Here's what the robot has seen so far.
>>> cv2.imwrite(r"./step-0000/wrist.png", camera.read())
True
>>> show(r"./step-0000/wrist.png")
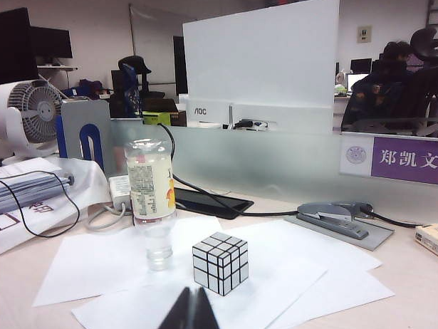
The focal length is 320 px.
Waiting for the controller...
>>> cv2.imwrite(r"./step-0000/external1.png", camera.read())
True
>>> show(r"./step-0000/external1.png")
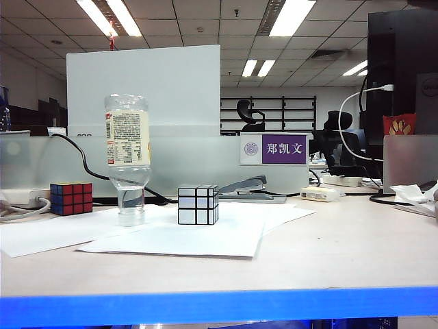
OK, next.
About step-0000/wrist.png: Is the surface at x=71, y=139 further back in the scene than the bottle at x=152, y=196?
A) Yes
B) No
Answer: A
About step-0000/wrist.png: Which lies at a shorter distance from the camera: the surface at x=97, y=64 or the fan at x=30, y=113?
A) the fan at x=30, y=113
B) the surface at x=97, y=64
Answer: A
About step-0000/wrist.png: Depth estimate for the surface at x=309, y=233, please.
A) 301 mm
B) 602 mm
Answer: B
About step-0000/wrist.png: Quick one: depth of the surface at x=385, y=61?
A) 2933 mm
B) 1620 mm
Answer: A
